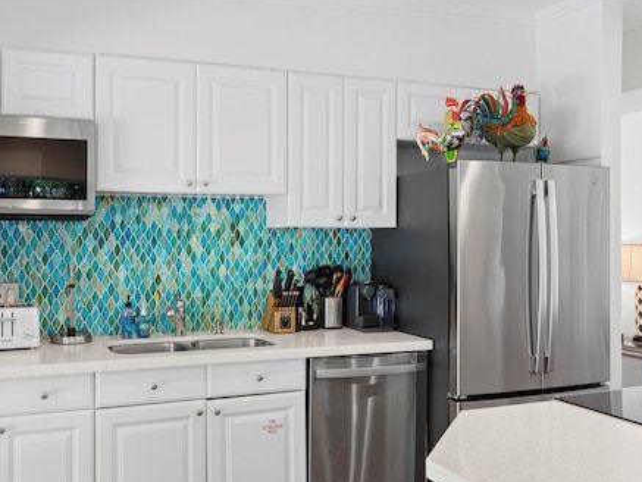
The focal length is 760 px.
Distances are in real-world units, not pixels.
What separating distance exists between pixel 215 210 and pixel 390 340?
1076 mm

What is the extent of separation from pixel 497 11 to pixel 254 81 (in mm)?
1323

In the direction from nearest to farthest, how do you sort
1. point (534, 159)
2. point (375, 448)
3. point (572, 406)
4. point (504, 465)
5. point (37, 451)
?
1. point (504, 465)
2. point (572, 406)
3. point (37, 451)
4. point (375, 448)
5. point (534, 159)

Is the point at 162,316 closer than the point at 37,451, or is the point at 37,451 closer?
the point at 37,451

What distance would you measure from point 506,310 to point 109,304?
183cm

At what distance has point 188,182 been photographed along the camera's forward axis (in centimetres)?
337

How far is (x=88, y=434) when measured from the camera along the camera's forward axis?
2.90 m

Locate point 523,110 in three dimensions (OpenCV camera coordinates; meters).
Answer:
(0.96, -0.61, 3.63)

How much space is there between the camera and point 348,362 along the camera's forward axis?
131 inches

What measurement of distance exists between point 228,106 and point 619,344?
222cm

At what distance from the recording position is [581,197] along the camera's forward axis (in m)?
3.56

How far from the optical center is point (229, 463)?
3130 mm

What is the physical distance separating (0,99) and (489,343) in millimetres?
2309

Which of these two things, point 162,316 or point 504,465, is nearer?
point 504,465

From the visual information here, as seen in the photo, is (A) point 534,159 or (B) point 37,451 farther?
(A) point 534,159

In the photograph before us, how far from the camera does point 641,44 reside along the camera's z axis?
408cm

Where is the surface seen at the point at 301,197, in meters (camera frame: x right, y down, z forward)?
(-0.09, -0.20, 3.58)

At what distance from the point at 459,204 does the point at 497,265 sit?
0.33m

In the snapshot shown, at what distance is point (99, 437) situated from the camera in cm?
292

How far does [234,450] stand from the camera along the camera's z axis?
314 cm

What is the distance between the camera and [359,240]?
13.3 ft

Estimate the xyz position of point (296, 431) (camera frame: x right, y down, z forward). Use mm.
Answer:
(-108, 818, 3248)

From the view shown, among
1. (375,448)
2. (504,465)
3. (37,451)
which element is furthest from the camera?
(375,448)
